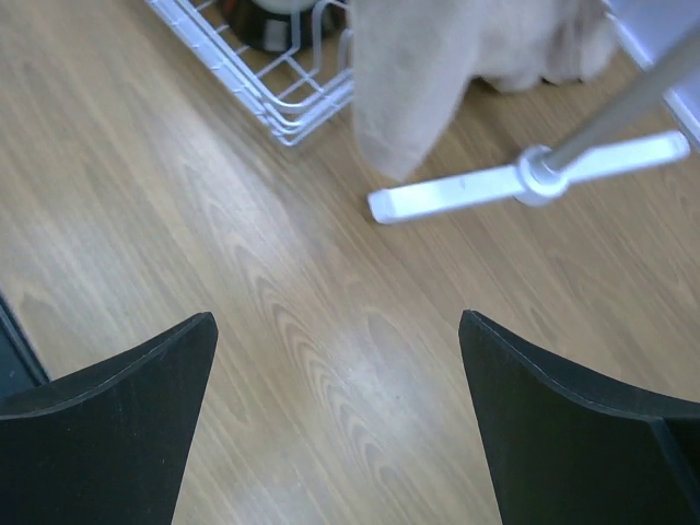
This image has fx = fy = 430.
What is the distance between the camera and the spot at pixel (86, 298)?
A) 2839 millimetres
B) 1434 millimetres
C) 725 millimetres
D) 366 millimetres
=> D)
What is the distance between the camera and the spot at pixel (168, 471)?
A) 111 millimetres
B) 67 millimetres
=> A)
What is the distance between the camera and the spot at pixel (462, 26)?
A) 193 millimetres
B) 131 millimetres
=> A)
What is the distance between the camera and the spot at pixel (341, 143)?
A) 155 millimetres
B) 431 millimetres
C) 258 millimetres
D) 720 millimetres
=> B)
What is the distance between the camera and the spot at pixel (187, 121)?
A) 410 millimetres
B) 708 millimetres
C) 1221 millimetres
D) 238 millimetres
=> A)
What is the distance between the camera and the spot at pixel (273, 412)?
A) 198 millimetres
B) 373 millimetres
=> B)
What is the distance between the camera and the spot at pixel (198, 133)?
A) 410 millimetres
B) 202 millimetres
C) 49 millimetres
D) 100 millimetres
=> A)
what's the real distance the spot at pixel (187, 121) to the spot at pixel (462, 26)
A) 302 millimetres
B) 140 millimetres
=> A)
